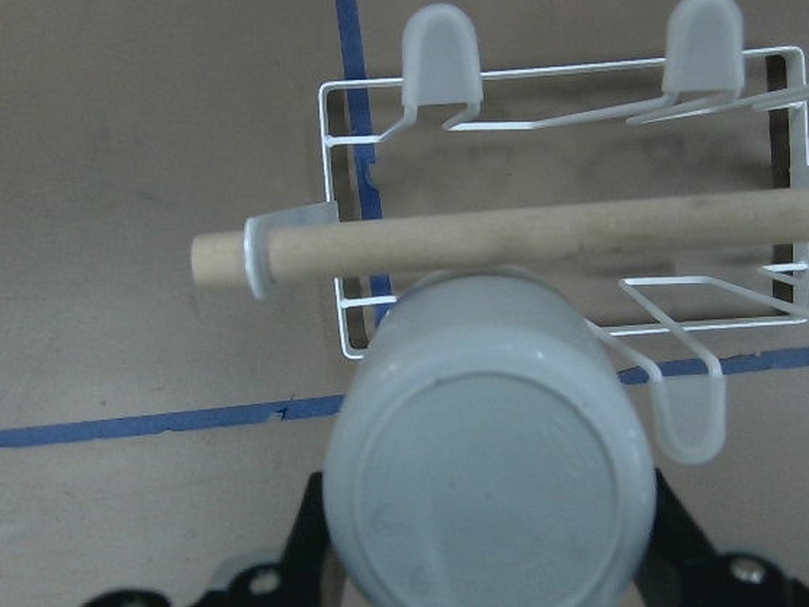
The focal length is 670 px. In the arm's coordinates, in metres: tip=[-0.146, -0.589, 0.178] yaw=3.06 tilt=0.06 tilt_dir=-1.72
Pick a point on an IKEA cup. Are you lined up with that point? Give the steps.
IKEA cup: pixel (488, 449)
Going straight down, the gripper lands at: (483, 506)
Gap right in the picture ≈ -0.001 m
Gap up in the picture ≈ 0.021 m
Picture right, in the arm's axes = (cos(yaw), sin(yaw)) = (cos(3.06), sin(3.06)) = (-0.997, 0.082)
Picture up, in the arm's axes = (-sin(yaw), cos(yaw)) = (-0.082, -0.997)
Move = gap right × picture right + gap up × picture up = -0.001 × (-0.997, 0.082) + 0.021 × (-0.082, -0.997) = (-0.001, -0.021) m
New position = tip + move = (-0.146, -0.589) + (-0.001, -0.021) = (-0.147, -0.610) m
Length of the move = √((-0.001)² + (-0.021)²) = 0.021 m
Lined up (within 0.02 m)? 0.021 ≥ 0.02, so no
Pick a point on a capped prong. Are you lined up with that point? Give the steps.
Capped prong: pixel (686, 418)
Going straight down, the gripper lands at: (483, 506)
Gap right in the picture ≈ 0.056 m
Gap up in the picture ≈ 0.014 m
Picture right, in the arm's axes = (cos(yaw), sin(yaw)) = (cos(3.06), sin(3.06)) = (-0.997, 0.082)
Picture up, in the arm's axes = (-sin(yaw), cos(yaw)) = (-0.082, -0.997)
Move = gap right × picture right + gap up × picture up = 0.056 × (-0.997, 0.082) + 0.014 × (-0.082, -0.997) = (-0.057, -0.009) m
New position = tip + move = (-0.146, -0.589) + (-0.057, -0.009) = (-0.203, -0.598) m
Length of the move = √((-0.057)² + (-0.009)²) = 0.058 m
Lined up (within 0.02 m)? 0.058 ≥ 0.02, so no
